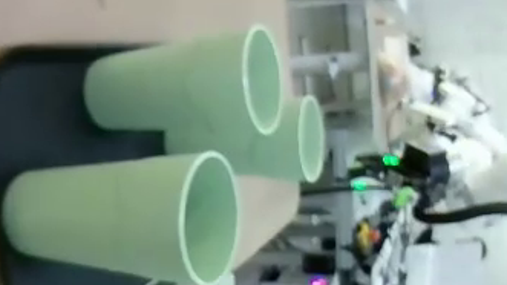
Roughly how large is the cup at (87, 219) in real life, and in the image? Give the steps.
Actual size: about 17.1 cm
Edge pixels: (2, 219), (238, 219)
Apparent size = 238 - 2 = 236 px
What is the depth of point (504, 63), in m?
3.888
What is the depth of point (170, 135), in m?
0.606
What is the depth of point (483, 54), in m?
3.951
